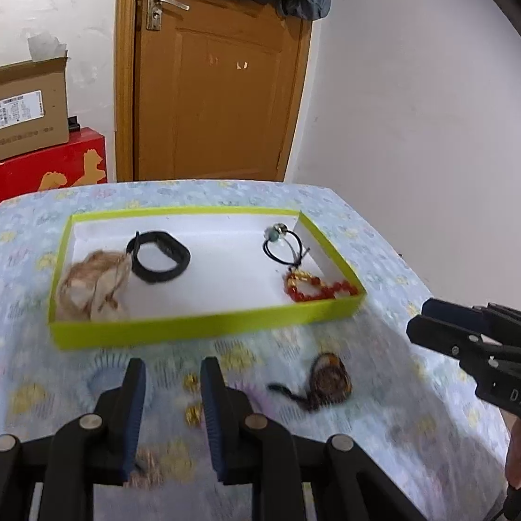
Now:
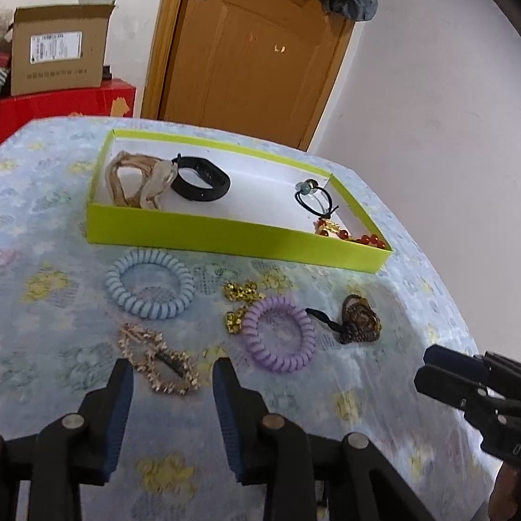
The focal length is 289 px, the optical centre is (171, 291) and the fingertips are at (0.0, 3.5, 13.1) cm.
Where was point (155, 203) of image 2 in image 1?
[114, 301]
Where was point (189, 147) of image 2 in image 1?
[148, 220]
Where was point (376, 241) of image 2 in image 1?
[348, 287]
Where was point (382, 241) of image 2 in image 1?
[354, 285]
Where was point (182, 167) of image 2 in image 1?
[143, 244]
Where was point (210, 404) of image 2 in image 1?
[173, 492]
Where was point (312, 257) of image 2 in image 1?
[277, 323]
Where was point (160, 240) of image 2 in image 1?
[122, 340]
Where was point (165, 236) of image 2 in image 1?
[124, 339]
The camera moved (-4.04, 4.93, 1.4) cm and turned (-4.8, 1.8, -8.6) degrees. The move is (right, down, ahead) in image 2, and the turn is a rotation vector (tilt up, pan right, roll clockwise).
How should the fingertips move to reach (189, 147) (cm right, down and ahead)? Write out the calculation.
In image 1: (148, 220)
Lens distortion: too large to triangulate
Depth ≈ 28.7 cm
Right of the camera ≈ 2.0 cm
Down from the camera ≈ -15.7 cm
Offset = (right, down, depth) - fingertips = (2.0, -15.7, 28.7) - (0.0, 3.5, 13.1) = (2.0, -19.2, 15.6) cm
If I closed now, would that point be between the fingertips? no
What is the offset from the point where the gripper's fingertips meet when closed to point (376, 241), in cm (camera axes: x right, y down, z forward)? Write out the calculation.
In image 1: (348, 287)
Lens distortion: too large to triangulate
Depth ≈ 22.5 cm
Right of the camera ≈ 19.9 cm
Down from the camera ≈ -4.8 cm
Offset = (right, down, depth) - fingertips = (19.9, -4.8, 22.5) - (0.0, 3.5, 13.1) = (19.9, -8.3, 9.4) cm
If I closed now, would that point be between the fingertips? no
